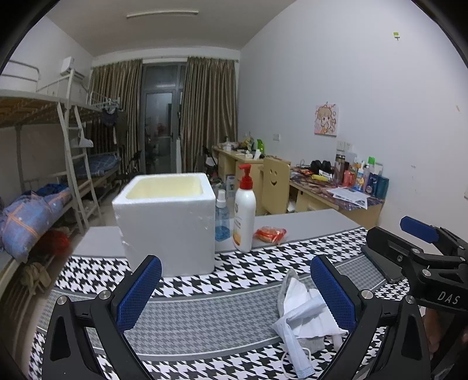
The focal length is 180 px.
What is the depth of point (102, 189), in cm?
250.3
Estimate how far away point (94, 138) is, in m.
2.753
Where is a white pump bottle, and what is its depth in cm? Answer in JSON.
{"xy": [244, 210], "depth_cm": 37.8}
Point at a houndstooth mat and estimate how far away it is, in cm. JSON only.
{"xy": [204, 321], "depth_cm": 23.5}
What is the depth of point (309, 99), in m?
1.539
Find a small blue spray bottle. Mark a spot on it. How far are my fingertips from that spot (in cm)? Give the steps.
Where the fingertips would meet: pixel (235, 250), depth ≈ 13.1 cm
Small blue spray bottle: pixel (222, 216), depth ≈ 43.6 cm
Forward = object depth - fingertip depth = 43.6 - 13.1 = 30.5 cm
Right of the fingertips ≈ -3.2 cm
Down from the fingertips ≈ -0.3 cm
Total distance = sqrt(forward^2 + right^2 + down^2) = sqrt(30.5^2 + (-3.2)^2 + (-0.3)^2) = 30.7 cm
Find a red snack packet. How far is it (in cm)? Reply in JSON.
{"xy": [270, 233], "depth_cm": 45.9}
